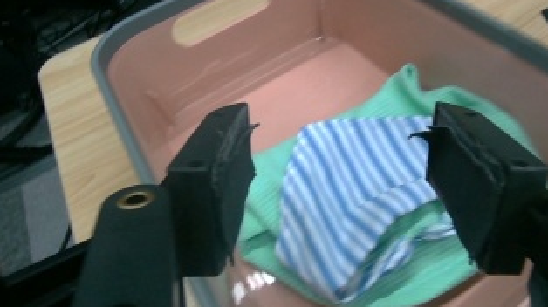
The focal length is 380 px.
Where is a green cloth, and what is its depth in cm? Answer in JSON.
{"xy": [438, 267], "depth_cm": 20.6}
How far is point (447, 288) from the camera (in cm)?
19.8
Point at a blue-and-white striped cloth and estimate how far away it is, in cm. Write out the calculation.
Position in the image: (353, 185)
Opposite edges: (281, 210), (412, 210)
Span in pixels = 412 − 281 = 131 px
Physical span ≈ 7.2 cm
Depth = focal length × physical span ÷ span in pixels = 380 × 7.2 ÷ 131 = 20.9 cm
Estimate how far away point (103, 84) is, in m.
0.214
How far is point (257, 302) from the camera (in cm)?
21.4
